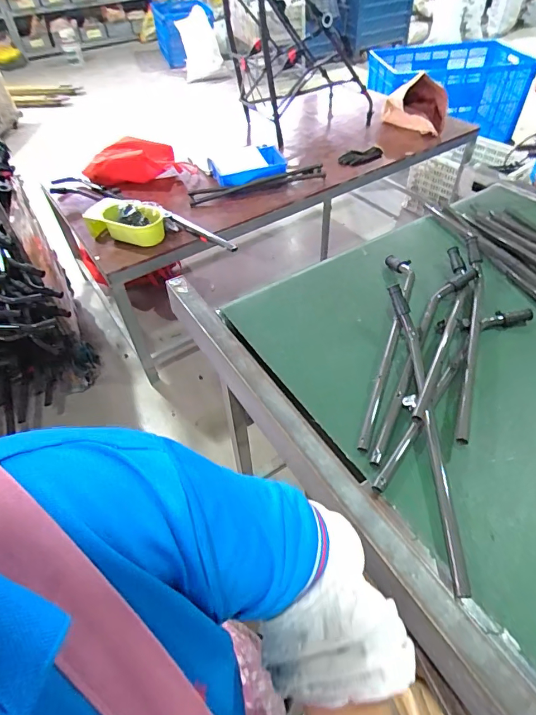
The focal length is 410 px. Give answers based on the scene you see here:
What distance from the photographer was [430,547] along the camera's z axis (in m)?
0.583

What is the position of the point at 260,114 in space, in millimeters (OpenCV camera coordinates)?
(-39, -1248, 2118)

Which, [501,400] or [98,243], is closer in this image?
[501,400]

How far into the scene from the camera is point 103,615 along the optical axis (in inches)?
7.53

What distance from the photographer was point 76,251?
238.5 cm

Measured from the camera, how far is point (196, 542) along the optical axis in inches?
9.70

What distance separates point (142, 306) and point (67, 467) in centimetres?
208.0

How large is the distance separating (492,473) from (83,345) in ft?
5.341

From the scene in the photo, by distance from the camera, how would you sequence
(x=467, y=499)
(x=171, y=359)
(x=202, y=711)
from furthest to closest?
(x=171, y=359)
(x=467, y=499)
(x=202, y=711)

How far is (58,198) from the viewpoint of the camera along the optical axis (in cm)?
180.1

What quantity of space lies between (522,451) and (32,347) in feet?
4.673

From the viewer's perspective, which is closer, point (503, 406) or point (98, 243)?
point (503, 406)

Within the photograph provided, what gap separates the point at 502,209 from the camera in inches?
45.99

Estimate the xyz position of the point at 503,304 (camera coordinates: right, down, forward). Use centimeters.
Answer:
(51.1, -11.6, 89.3)

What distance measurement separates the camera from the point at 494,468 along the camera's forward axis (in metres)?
0.657

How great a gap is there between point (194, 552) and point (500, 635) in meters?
0.484

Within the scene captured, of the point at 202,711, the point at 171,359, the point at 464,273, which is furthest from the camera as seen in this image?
the point at 171,359

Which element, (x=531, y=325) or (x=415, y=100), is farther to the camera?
(x=415, y=100)

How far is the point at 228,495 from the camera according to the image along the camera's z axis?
0.955 feet

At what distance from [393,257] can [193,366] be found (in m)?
1.152

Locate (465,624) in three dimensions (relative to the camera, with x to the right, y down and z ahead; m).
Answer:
(0.245, 0.330, 0.510)

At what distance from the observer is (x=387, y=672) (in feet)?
0.977

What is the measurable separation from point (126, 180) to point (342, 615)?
77.27 inches
